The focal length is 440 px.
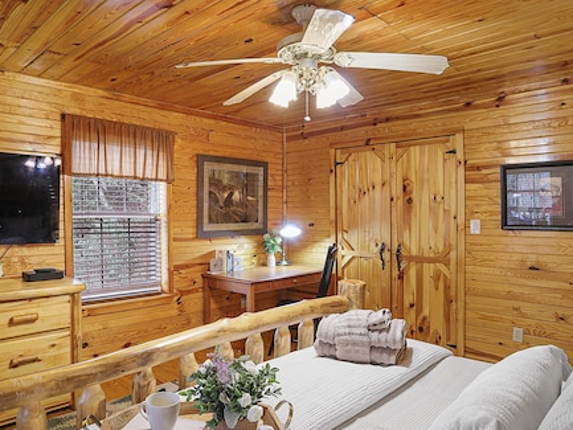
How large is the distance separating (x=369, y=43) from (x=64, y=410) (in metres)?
3.21

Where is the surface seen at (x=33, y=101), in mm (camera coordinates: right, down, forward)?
(-1932, -870, 3166)

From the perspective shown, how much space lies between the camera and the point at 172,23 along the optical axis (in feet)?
7.71

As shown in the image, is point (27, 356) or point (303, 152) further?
point (303, 152)

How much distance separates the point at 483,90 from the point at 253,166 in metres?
2.37

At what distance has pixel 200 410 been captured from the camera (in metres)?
1.23

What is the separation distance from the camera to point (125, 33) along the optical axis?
8.05 feet

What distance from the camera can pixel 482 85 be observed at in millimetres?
3773

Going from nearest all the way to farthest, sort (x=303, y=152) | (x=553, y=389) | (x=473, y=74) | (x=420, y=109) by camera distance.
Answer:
(x=553, y=389)
(x=473, y=74)
(x=420, y=109)
(x=303, y=152)

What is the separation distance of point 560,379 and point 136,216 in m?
3.38

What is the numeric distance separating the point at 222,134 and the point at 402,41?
234 cm

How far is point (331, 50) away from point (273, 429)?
1.81 m

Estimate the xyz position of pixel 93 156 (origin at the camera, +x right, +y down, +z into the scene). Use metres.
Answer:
(-1.60, -0.48, 3.46)

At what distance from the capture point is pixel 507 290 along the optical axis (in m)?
3.91

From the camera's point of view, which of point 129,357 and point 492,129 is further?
point 492,129

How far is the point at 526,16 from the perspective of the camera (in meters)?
2.50

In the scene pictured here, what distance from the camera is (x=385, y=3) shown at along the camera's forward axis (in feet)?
7.40

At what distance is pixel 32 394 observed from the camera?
127 cm

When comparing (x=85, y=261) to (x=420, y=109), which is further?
(x=420, y=109)

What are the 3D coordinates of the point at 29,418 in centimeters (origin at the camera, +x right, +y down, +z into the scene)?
(-81, 64, 129)

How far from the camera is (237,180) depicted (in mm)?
4792

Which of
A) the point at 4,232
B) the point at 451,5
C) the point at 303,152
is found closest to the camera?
the point at 451,5

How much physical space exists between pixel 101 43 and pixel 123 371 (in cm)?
200
